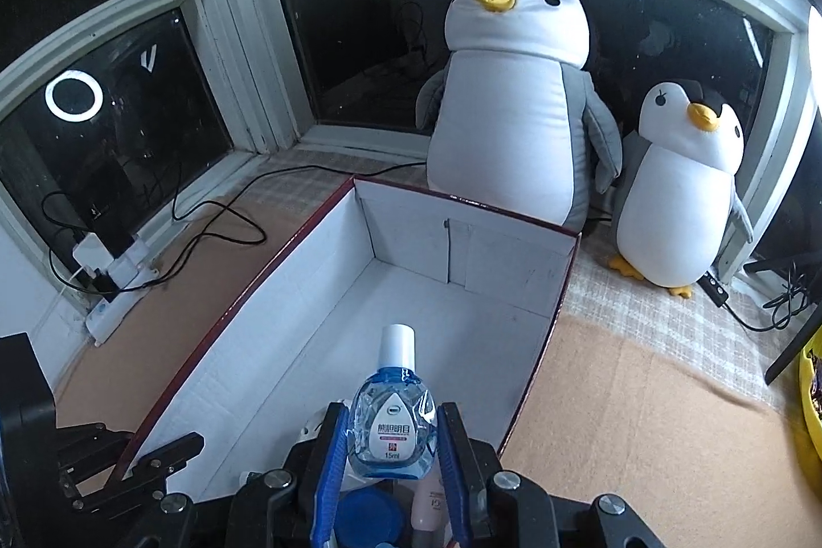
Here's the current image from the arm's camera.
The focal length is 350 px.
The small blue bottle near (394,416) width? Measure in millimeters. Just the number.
28
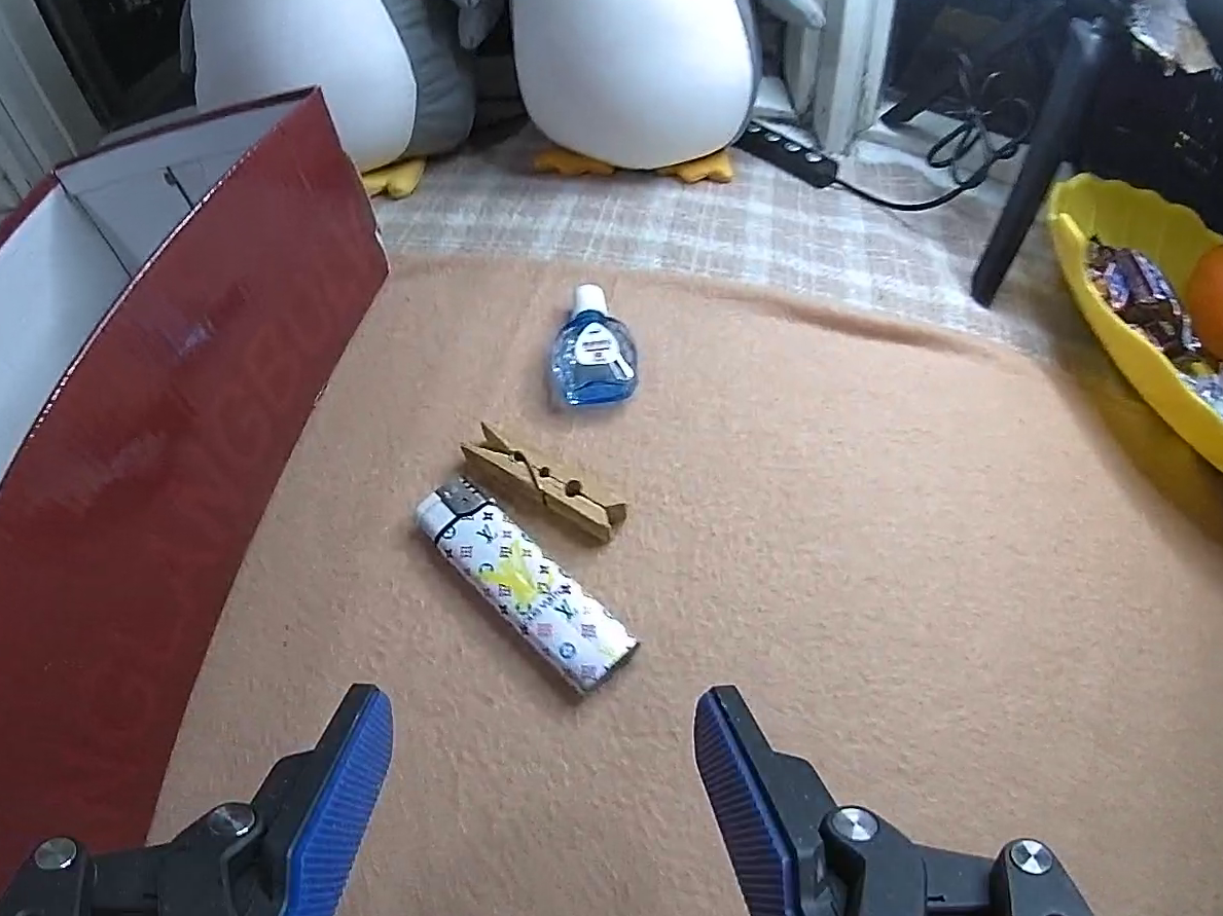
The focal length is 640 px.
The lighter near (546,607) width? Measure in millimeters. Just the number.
21
